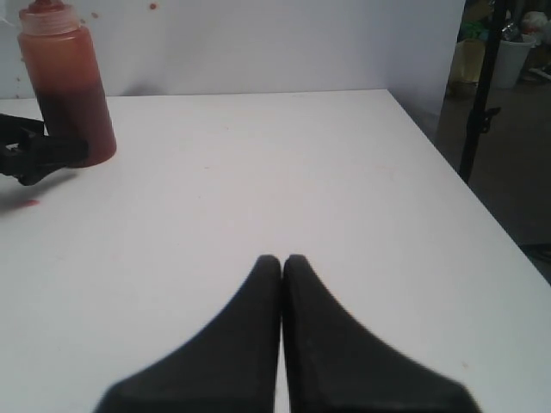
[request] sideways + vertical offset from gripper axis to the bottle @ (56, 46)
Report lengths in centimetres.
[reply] Shift 21.7 centimetres to the left and 5.8 centimetres up.
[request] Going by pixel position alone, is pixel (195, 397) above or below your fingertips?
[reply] Pixel (195, 397) appears below the fingertips in the image.
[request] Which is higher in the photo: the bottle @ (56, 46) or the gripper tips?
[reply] In the photo, the bottle @ (56, 46) appears higher than the gripper tips.
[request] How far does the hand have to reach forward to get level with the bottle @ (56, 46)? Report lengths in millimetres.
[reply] It's 355 millimetres.
